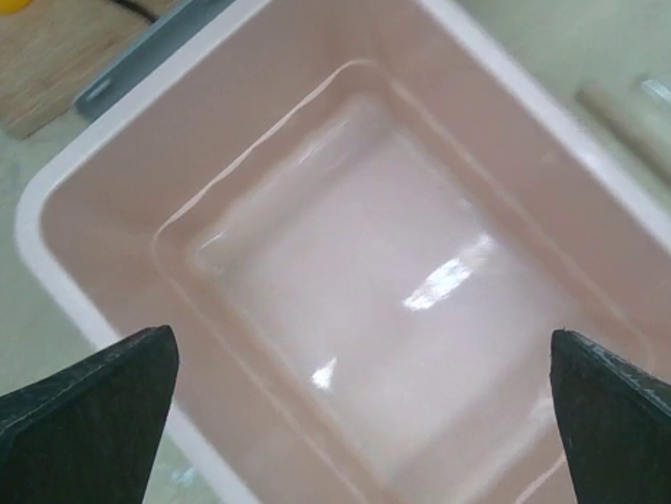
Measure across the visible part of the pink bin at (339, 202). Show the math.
Actual size ≈ 21.3 cm
Edges: (205, 476), (591, 136)
Apparent size = √((591 - 205)² + (476 - 136)²) = 514 px
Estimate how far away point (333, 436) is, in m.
0.391
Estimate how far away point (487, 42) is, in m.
0.274
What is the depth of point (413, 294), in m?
0.403
